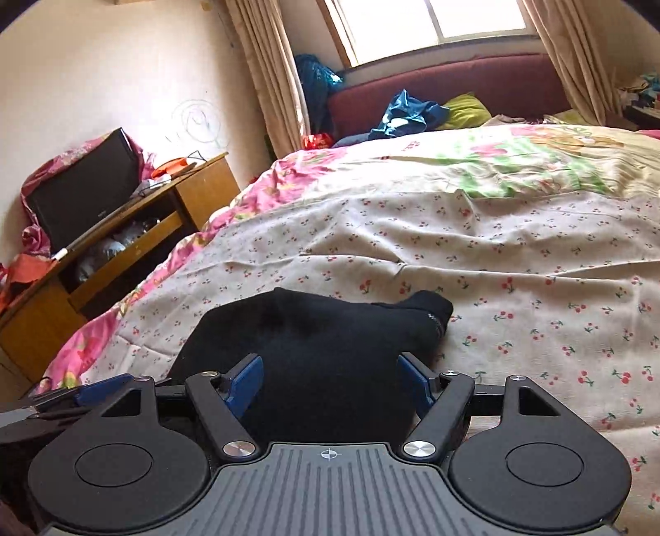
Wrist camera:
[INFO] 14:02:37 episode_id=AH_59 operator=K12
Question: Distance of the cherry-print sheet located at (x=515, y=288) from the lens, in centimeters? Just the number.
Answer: 26.2

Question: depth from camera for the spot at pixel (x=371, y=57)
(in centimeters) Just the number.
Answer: 177.0

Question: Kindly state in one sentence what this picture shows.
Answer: The picture shows a black fabric item lying on a bed with printed bedding, seen from behind a two-fingered gripper in a bedroom.

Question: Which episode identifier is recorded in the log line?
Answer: The recorded episode identifier is AH_59.

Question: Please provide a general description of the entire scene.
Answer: The photo shows a bedroom with a large bed covered in patterned bedding, on which a black fabric item lies in front of a dark gripper. A wooden piece of furniture holding a black screen partly draped in pink cloth stands to the left. A window with beige curtains is at the back, above a dark red headboard.

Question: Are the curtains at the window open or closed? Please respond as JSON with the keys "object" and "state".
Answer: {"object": "curtains", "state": "open"}

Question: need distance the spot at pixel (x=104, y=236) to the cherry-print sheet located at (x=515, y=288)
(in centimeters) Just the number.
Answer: 134.0

